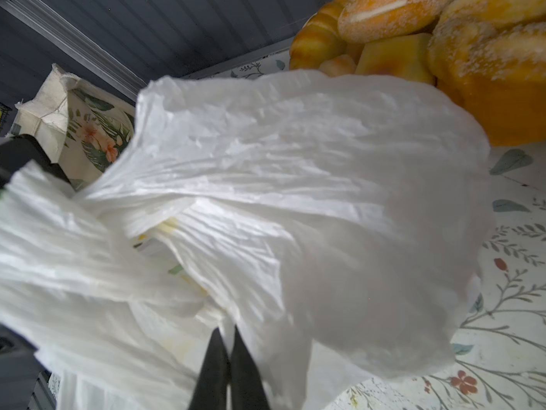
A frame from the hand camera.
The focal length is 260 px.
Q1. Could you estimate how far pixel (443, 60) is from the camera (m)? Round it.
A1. 0.24

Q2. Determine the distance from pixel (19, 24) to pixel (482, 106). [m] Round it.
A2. 0.80

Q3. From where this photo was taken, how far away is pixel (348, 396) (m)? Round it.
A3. 0.28

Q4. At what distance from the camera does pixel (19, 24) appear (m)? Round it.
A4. 0.47

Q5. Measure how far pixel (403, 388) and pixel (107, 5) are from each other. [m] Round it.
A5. 0.72

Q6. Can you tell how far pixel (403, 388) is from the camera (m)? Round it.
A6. 0.26

